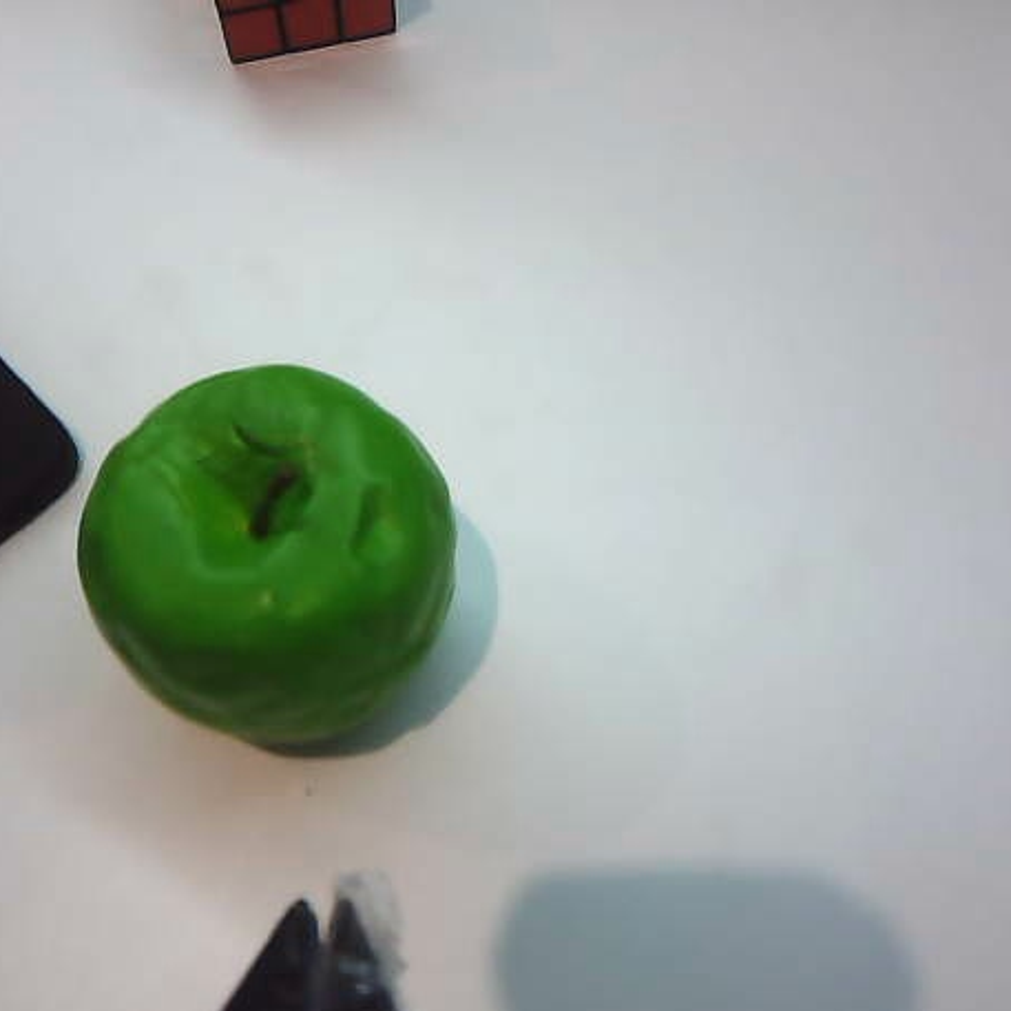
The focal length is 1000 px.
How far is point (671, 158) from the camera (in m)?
0.315
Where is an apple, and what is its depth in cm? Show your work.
Location: (266, 556)
Edge pixels: (106, 456), (431, 646)
Size in pixels = sqrt((431 - 106)^2 + (646 - 456)^2) = 376 px
Real size ≈ 7.9 cm
Distance = focal length * real size / size in pixels = 1000 * 7.9 / 376 = 21.0 cm
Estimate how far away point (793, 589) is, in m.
0.259
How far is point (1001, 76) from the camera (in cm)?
32.4
